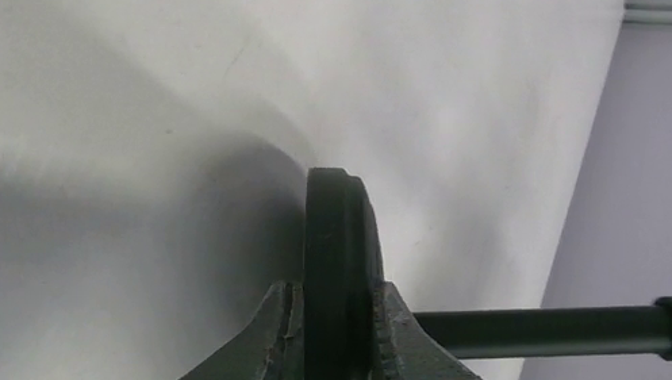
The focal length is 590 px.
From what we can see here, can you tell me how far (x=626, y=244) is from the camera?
0.719 metres

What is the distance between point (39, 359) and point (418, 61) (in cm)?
21.6

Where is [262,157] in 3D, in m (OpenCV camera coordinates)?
(-0.025, -0.011, 0.205)

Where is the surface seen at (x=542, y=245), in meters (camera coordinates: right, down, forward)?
(0.222, 0.060, 0.624)

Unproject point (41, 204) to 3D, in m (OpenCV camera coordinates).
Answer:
(-0.069, 0.004, 0.139)

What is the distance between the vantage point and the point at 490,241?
45.8 centimetres

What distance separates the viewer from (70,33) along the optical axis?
0.139 meters

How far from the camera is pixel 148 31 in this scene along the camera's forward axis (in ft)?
0.514

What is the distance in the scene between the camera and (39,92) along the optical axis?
0.134 meters

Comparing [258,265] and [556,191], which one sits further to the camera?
[556,191]

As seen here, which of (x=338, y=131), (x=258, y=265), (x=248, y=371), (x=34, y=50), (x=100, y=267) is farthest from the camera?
(x=338, y=131)

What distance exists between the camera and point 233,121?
0.190m

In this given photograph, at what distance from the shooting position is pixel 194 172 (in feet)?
0.586

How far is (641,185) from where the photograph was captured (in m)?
0.736

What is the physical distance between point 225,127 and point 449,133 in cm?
18.9

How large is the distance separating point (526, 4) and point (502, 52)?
0.053 m

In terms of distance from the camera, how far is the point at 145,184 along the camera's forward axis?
0.538ft

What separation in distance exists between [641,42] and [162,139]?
31.73 inches

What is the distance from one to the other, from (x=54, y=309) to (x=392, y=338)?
0.091 metres

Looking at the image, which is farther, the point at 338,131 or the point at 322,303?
the point at 338,131

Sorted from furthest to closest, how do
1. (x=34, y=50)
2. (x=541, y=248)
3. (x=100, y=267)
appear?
(x=541, y=248), (x=100, y=267), (x=34, y=50)

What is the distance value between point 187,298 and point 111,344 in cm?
2.9

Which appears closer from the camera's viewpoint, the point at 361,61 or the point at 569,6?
the point at 361,61
